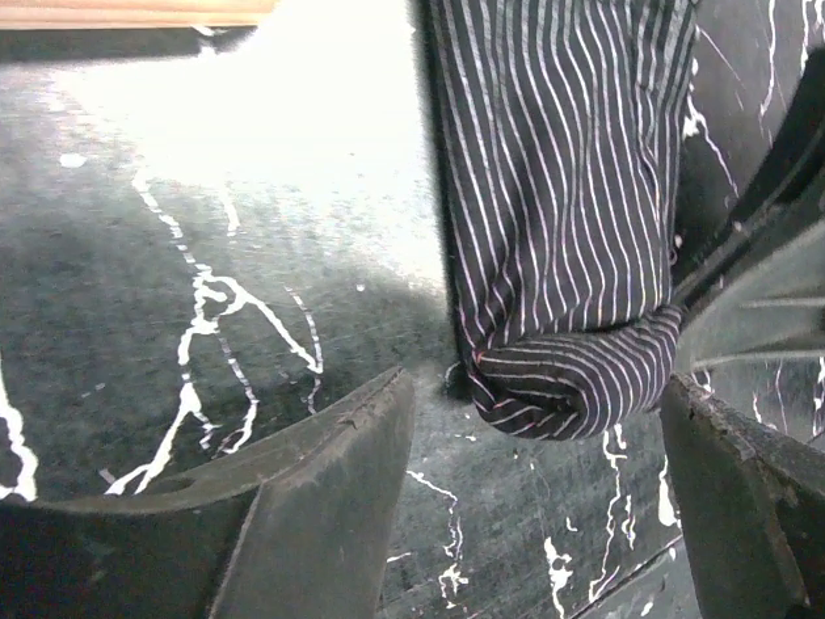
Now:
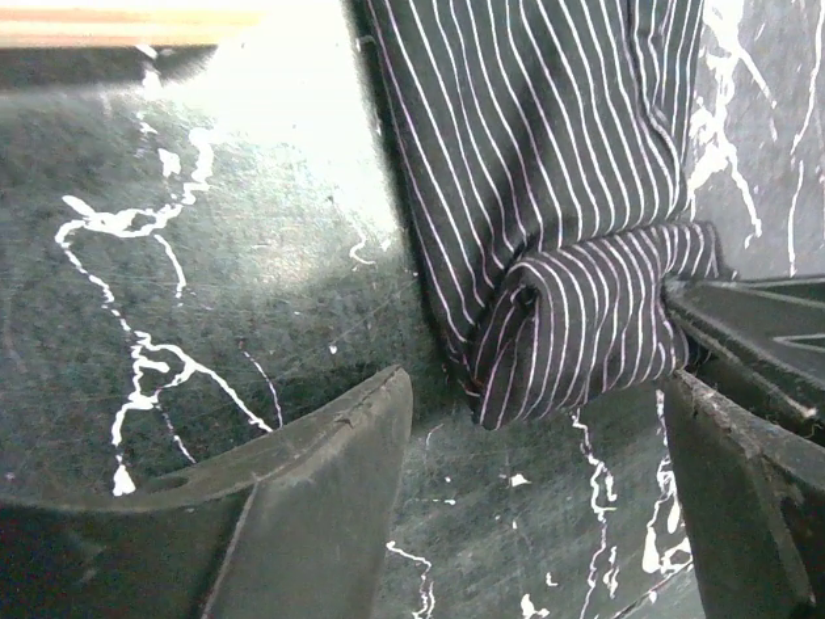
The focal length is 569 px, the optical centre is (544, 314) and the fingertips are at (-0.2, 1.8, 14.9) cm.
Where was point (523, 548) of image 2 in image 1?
[542, 490]
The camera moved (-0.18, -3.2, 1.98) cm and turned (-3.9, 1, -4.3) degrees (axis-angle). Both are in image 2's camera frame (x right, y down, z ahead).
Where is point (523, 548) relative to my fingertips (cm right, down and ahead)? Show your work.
In image 1: (542, 490)
Lens distortion: small
With the camera's turn undone = (542, 490) rotated by (3.9, -1, 4.3) degrees = (521, 447)
Parallax in y = 447 - 548 = -101 px
Pixels from centre = 447 - 314 = 133 px
Depth = (focal length * move down - pixels from centre * move ahead) / parallax = (569 * (-3.2) - 133 * 1.98) / (-101) = (-1820.8 - 263.34) / (-101) = -2084.14 / (-101) = 20.6 cm
Right of the camera = (x - centre x) * depth / focal length = (523 - 544) * 20.6 / 569 = -0.8 cm
Down from the camera = (y - centre y) * depth / focal length = (548 - 314) * 20.6 / 569 = 8.5 cm
Offset = (right, down, depth) - fingertips = (-0.8, 8.5, 20.6) - (-0.2, 1.8, 14.9) = (-0.6, 6.7, 5.7) cm
Would the fingertips close on that exact spot? no
